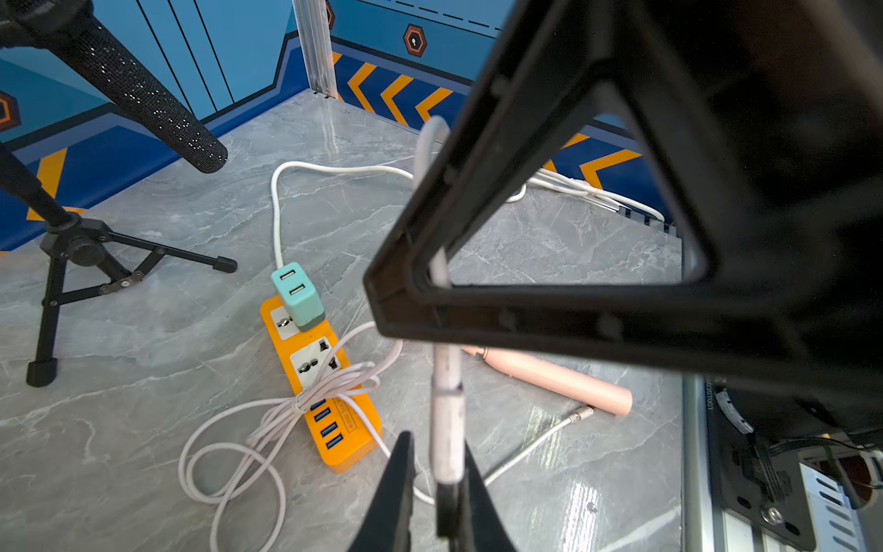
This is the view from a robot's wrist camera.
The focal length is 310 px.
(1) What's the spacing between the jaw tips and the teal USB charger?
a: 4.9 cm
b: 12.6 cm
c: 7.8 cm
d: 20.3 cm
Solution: d
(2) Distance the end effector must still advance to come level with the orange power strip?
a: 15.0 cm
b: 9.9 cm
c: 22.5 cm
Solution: b
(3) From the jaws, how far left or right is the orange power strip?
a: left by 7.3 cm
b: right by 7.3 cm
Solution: a
